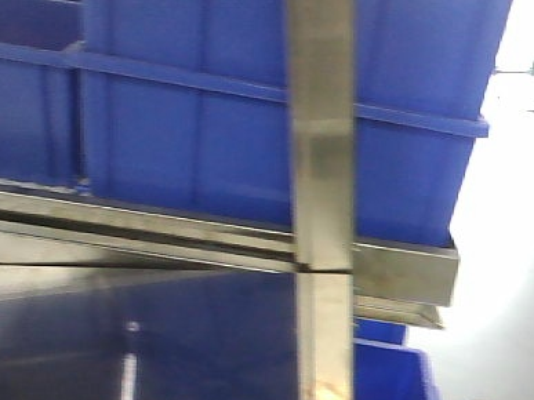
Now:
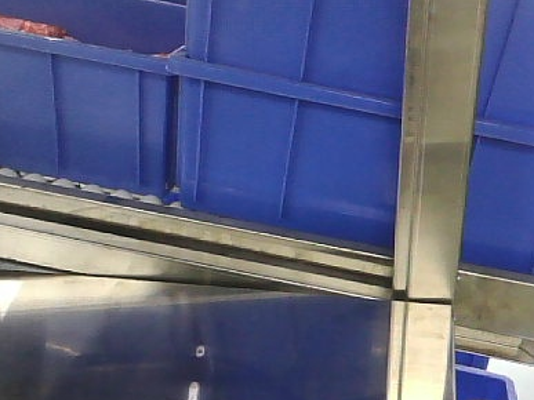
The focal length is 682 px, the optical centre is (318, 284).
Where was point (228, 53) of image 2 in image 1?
[126, 46]
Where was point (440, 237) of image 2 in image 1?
[335, 214]
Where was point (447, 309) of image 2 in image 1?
[347, 278]
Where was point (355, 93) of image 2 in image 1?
[249, 81]
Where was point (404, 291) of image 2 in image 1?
[307, 264]
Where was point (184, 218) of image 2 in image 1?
[94, 206]
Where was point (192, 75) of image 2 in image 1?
[93, 68]
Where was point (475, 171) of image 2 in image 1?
[364, 151]
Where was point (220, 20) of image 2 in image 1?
[116, 15]
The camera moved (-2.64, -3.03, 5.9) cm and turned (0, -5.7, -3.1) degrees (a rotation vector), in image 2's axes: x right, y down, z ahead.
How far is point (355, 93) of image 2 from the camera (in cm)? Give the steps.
In image 1: (249, 81)
Lens distortion: small
Corrected for the turn = (249, 81) rotated by (0, 5.7, 3.1) degrees = (328, 80)
Disparity in x = 328 - 355 = -27 px
Pixels from centre = 328 - 318 = 10 px
Depth = (focal length * move right - pixels from centre * move ahead) / disparity = (682 * (-2.64) - 10 * 5.9) / (-27) = (-1800.48 - 59) / (-27) = -1859.48 / (-27) = 68.9 cm
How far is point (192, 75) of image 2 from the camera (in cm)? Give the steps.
In image 1: (93, 68)
Lens distortion: small
Corrected for the turn = (93, 68) rotated by (0, 5.7, 3.1) degrees = (178, 64)
Disparity in x = 178 - 192 = -14 px
Pixels from centre = 178 - 318 = -140 px
Depth = (focal length * move right - pixels from centre * move ahead) / disparity = (682 * (-2.64) - (-140) * 5.9) / (-14) = (-1800.48 - (-826)) / (-14) = -974.48 / (-14) = 69.6 cm
